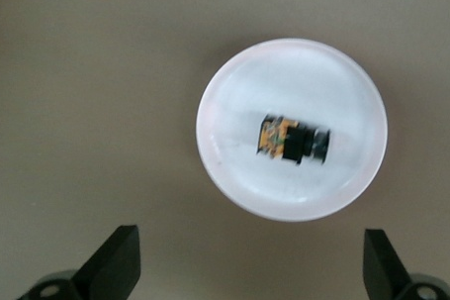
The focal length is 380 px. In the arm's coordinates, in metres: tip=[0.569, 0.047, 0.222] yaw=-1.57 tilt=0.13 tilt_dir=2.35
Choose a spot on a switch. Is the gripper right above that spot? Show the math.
Switch: at (292, 142)
Where the gripper would land: (287, 112)
Offset right in the picture ~ 0.006 m
Offset up in the picture ~ -0.021 m
Picture right, in the arm's axes = (cos(yaw), sin(yaw)) = (cos(-1.57), sin(-1.57)) = (0.001, -1.000)
Picture up, in the arm's axes = (-sin(yaw), cos(yaw)) = (1.000, 0.001)
Move = offset right * picture right + offset up * picture up = 0.006 * (0.001, -1.000) + (-0.021) * (1.000, 0.001) = (-0.021, -0.006) m
New position = tip + move = (0.569, 0.047) + (-0.021, -0.006) = (0.548, 0.041) m
Distance to move = sqrt((-0.021)**2 + (-0.006)**2) = 0.022 m
Lined up (within 0.02 m)? 0.022 >= 0.02, so no
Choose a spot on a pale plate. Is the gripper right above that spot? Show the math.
Pale plate: at (243, 186)
Where the gripper would land: (287, 112)
Offset right in the picture ~ -0.046 m
Offset up in the picture ~ -0.079 m
Picture right, in the arm's axes = (cos(yaw), sin(yaw)) = (cos(-1.57), sin(-1.57)) = (0.001, -1.000)
Picture up, in the arm's axes = (-sin(yaw), cos(yaw)) = (1.000, 0.001)
Move = offset right * picture right + offset up * picture up = -0.046 * (0.001, -1.000) + (-0.079) * (1.000, 0.001) = (-0.079, 0.046) m
New position = tip + move = (0.569, 0.047) + (-0.079, 0.046) = (0.490, 0.093) m
Distance to move = sqrt((-0.079)**2 + 0.046**2) = 0.091 m
Lined up (within 0.02 m)? 0.091 >= 0.02, so no
